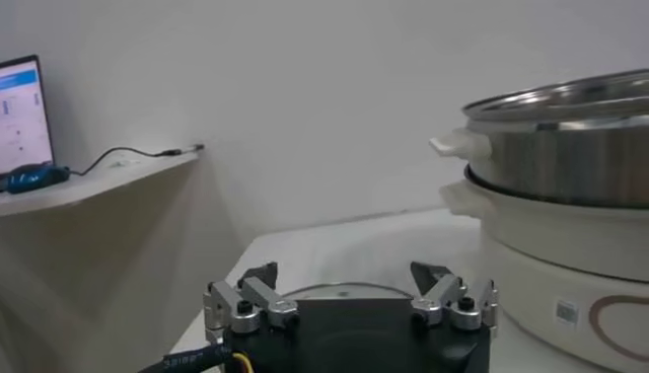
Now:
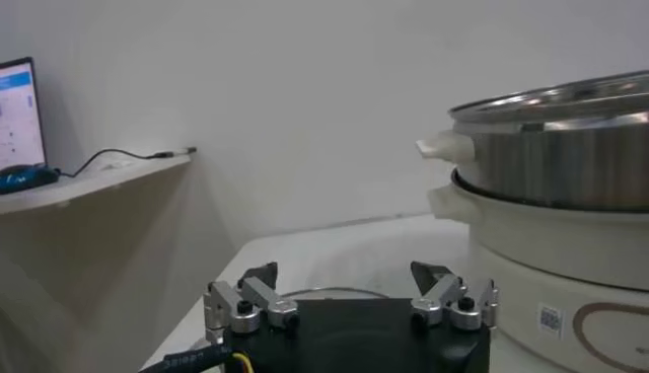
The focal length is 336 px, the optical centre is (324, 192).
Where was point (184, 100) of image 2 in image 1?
[190, 98]
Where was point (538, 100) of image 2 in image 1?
[550, 97]
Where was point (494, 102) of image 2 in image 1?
[506, 99]
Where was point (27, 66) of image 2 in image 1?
[33, 64]
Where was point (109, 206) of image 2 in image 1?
[116, 203]
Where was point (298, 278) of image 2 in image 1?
[309, 273]
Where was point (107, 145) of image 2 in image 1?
[116, 143]
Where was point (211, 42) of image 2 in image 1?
[217, 39]
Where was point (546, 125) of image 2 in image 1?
[561, 124]
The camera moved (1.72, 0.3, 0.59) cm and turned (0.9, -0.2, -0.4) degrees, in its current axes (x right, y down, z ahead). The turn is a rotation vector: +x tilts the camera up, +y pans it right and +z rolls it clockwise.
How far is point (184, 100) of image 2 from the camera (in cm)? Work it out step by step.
Same point in image 1: (190, 98)
Lens distortion: small
Without the rotation = (190, 98) rotated by (-0.9, 0.2, 0.4) degrees = (193, 103)
Disparity in x = 193 - 184 = 9 px, too small to triangulate
Depth: about 72.4 cm
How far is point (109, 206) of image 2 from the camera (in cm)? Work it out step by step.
Same point in image 1: (116, 203)
Lens distortion: small
Without the rotation = (116, 203) rotated by (-0.9, 0.2, 0.4) degrees = (117, 207)
Disparity in x = 117 - 109 = 8 px, too small to triangulate
Depth: about 81.3 cm
